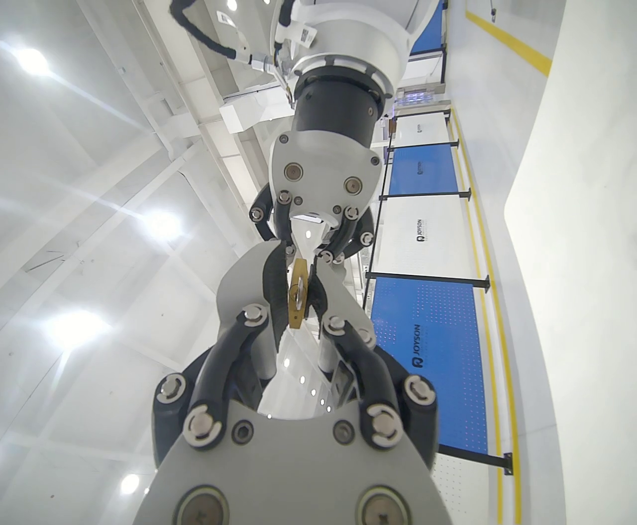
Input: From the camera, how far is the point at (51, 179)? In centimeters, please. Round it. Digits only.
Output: 530
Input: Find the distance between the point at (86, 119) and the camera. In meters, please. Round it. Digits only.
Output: 5.63
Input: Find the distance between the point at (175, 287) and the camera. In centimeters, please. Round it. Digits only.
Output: 812
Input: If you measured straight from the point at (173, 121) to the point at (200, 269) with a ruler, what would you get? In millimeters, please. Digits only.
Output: 4935
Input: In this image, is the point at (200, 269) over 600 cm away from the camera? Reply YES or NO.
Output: YES
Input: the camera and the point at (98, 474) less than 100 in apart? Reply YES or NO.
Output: NO
